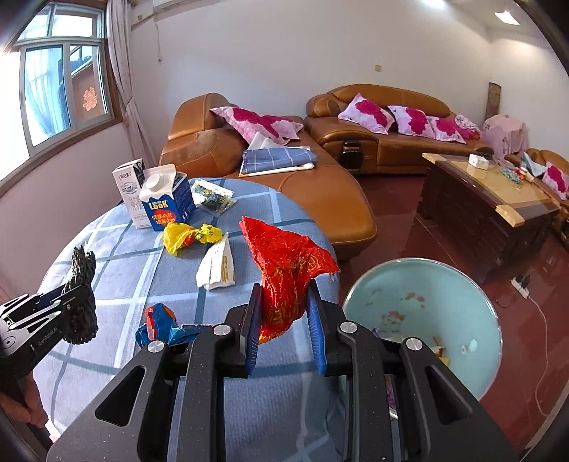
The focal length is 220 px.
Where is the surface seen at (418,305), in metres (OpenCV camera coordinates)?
(0.227, 0.120, 0.298)

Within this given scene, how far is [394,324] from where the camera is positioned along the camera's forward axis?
1.115 ft

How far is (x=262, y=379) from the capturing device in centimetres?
15.6

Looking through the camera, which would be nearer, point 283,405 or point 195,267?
point 283,405

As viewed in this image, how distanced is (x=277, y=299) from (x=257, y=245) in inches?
1.16

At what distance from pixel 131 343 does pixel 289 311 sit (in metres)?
0.214

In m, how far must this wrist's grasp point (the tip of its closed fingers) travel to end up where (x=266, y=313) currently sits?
0.024

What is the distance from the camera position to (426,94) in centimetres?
209.6

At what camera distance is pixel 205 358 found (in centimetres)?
6.1

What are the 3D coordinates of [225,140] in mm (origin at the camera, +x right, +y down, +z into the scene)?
(-318, -529, 1148)

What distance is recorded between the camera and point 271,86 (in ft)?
6.797

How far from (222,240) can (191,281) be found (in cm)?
7.0

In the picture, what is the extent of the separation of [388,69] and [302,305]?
3.095 m

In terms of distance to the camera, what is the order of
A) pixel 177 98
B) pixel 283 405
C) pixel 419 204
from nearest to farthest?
pixel 283 405
pixel 419 204
pixel 177 98

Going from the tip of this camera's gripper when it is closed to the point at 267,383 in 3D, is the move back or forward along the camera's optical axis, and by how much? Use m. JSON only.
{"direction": "forward", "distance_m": 0.023}

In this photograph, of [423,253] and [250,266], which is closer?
[250,266]

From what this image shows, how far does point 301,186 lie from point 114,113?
226.4 centimetres

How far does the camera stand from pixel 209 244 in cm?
32.1

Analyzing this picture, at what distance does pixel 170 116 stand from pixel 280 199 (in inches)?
98.72

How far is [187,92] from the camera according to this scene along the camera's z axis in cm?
196.6

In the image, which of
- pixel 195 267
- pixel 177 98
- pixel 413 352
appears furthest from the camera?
pixel 177 98

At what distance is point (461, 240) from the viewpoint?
952mm

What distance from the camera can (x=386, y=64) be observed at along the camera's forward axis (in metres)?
1.903

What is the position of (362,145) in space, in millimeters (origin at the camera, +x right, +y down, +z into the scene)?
(656, -718, 1604)

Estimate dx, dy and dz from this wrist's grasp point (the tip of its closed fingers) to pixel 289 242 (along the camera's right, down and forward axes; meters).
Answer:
(0.003, -0.032, -0.012)

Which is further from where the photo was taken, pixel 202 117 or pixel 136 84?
pixel 136 84

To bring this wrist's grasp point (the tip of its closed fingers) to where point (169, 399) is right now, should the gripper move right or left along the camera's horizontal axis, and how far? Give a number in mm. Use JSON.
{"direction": "left", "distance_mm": 39}
